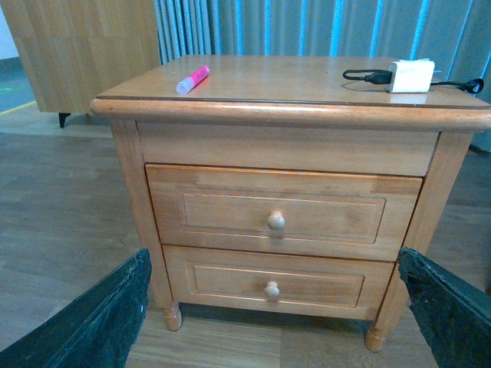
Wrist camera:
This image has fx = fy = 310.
Query: In the camera view, is neither 'the gripper is left of the pink marker seen at (188, 83)' nor 'the pink marker seen at (188, 83) is right of the gripper' false?
Result: no
Query: Calling sorted(objects, key=lambda o: o.y) on pixel coordinates with y pointing down, which is first, the pink marker seen at (188, 83) or the round knob seen at (275, 220)?
Result: the pink marker
Query: Of the pink marker seen at (188, 83) and the round knob seen at (275, 220), how many sit further right in the photo than the round knob seen at (275, 220): none or one?
Result: none
